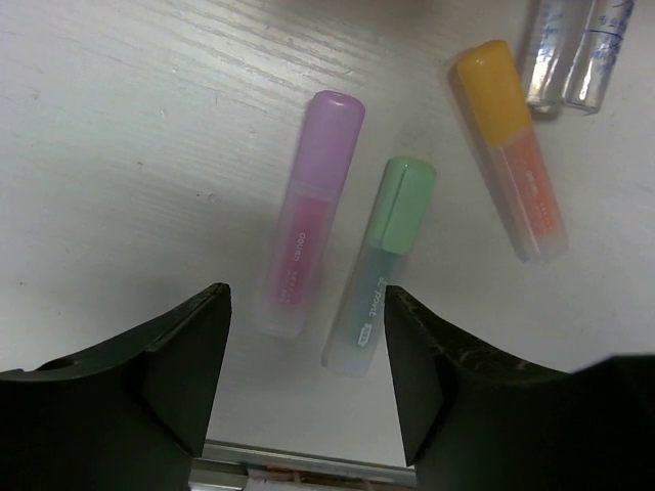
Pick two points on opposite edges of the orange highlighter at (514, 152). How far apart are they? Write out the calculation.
Actual size ~ 2.3 cm
Opposite edges: (490, 161), (538, 144)
Size in the image = sqrt((538 - 490)**2 + (161 - 144)**2) = 51 px
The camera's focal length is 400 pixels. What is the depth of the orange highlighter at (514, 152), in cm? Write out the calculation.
Depth = focal length * actual size / size in the image = 400 * 2.3 / 51 = 18.0 cm
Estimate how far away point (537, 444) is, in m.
0.05
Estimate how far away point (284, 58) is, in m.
0.18
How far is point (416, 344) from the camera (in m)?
0.10
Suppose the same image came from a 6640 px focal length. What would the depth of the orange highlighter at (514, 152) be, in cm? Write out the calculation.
Depth = focal length * actual size / size in the image = 6640 * 2.3 / 51 = 299.5 cm
